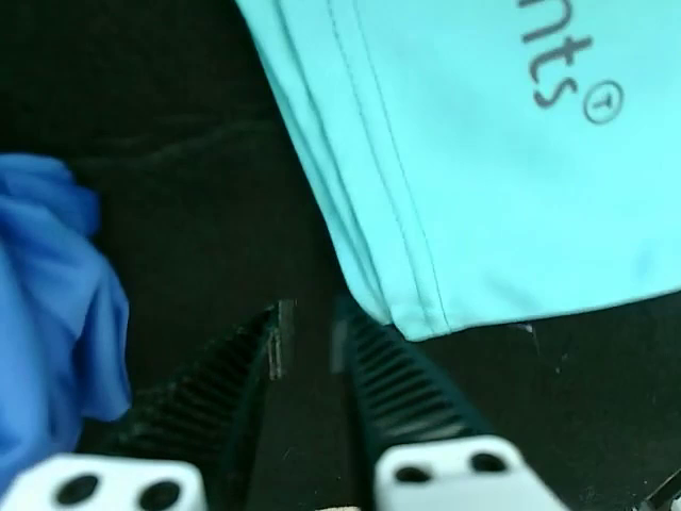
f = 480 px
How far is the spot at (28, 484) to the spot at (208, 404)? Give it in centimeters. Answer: 3.1 cm
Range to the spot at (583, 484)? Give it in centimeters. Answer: 21.2 cm
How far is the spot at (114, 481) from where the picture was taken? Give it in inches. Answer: 2.7 in
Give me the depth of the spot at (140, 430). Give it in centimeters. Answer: 8.2 cm
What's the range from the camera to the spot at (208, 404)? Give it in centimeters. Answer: 9.3 cm
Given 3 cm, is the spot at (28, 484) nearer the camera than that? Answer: no
